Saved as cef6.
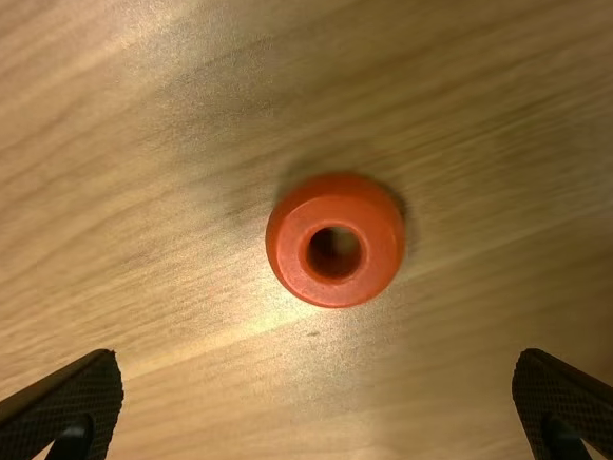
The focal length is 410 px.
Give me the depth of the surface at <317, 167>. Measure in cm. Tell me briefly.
Estimated at 13.5 cm.
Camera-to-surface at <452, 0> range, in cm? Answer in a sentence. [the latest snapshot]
That's 11.6 cm.
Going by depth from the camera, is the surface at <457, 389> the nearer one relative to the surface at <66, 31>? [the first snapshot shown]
no
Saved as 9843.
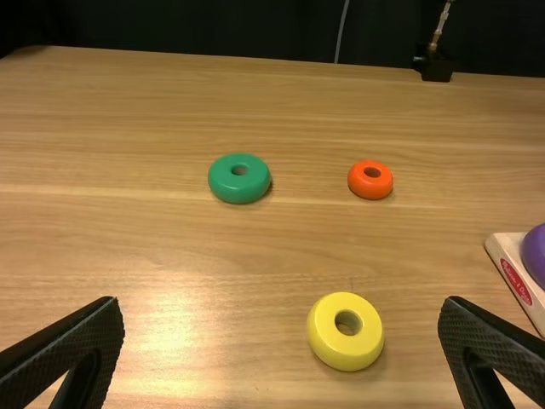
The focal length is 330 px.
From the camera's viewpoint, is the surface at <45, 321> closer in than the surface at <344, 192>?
yes
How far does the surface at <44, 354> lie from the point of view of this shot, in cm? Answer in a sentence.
I'd estimate 6.1 cm.
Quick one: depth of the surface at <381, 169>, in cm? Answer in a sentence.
I'd say 32.4 cm.
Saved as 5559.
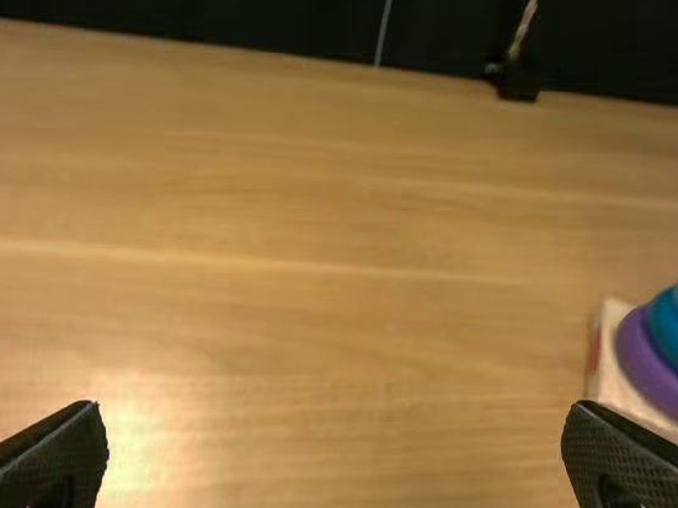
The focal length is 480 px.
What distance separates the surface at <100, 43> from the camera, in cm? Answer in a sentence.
I'd say 51.0 cm.
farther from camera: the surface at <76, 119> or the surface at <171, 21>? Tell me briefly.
The surface at <171, 21>, by depth.
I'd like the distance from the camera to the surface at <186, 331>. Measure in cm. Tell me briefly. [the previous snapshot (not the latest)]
About 21.5 cm.
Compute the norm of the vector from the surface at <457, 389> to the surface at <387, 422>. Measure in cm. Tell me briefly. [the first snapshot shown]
About 3.2 cm, straight-line.
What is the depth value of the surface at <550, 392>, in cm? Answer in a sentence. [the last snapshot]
That's 26.0 cm.
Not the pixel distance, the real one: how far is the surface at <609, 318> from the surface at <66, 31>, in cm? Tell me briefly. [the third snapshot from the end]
About 20.6 cm apart.
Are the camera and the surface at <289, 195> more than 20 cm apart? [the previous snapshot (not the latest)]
yes
